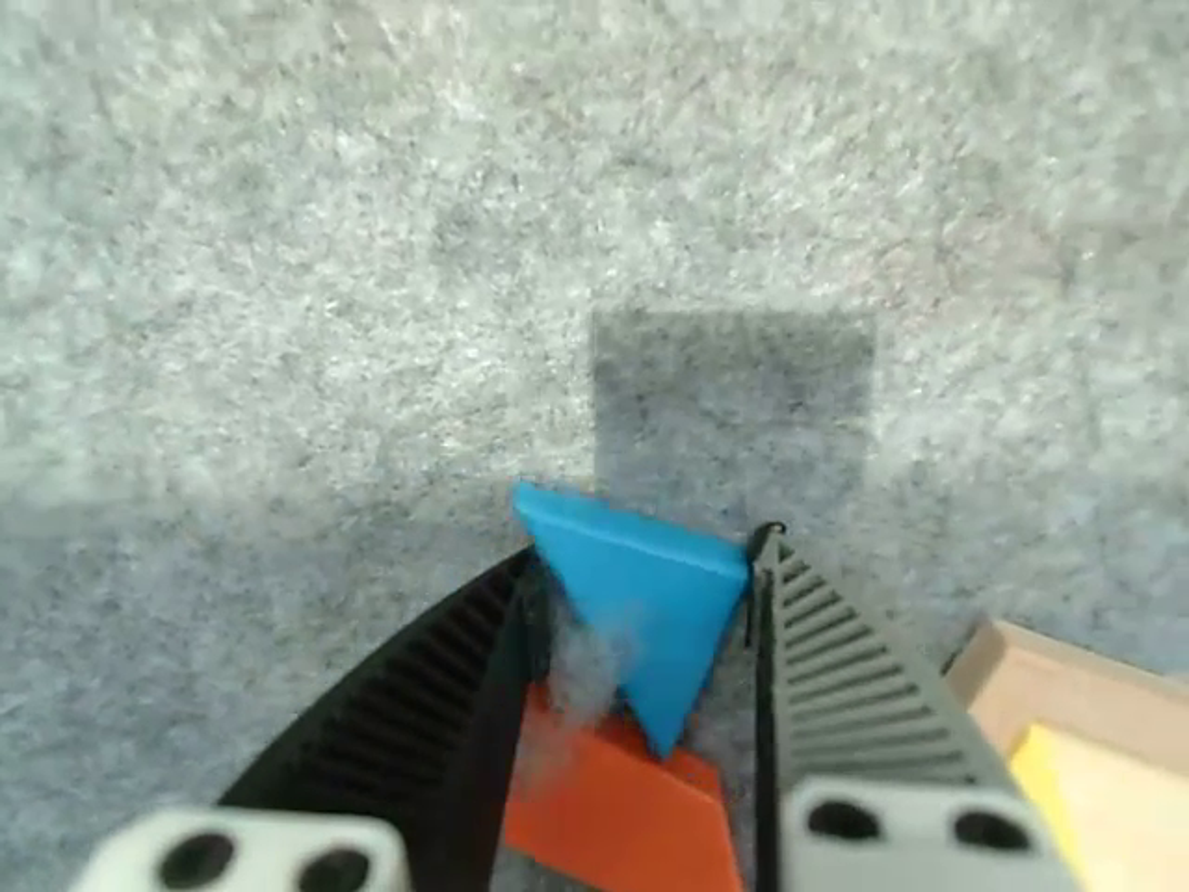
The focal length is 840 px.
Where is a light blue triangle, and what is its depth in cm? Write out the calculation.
Position in the image: (662, 584)
Endpoints: (586, 623), (726, 542)
Span in pixels = sqrt((726 - 586)**2 + (623 - 542)**2) = 162 px
Real span ~ 2.2 cm
Distance = focal length * real span / span in pixels = 840 * 2.2 / 162 = 11.4 cm
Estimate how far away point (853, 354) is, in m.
0.108
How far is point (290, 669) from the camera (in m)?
0.126
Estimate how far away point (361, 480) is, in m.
0.114
